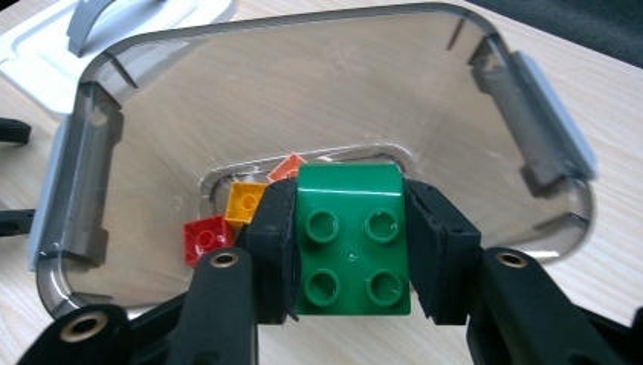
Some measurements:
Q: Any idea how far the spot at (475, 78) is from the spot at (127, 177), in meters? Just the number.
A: 0.223
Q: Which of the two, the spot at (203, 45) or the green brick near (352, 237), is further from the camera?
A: spot at (203, 45)
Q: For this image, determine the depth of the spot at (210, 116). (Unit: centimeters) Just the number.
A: 25.6
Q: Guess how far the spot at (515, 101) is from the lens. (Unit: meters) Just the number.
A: 0.181
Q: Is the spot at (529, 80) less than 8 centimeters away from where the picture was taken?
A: nope
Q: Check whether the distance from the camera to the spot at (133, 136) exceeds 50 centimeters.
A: nope
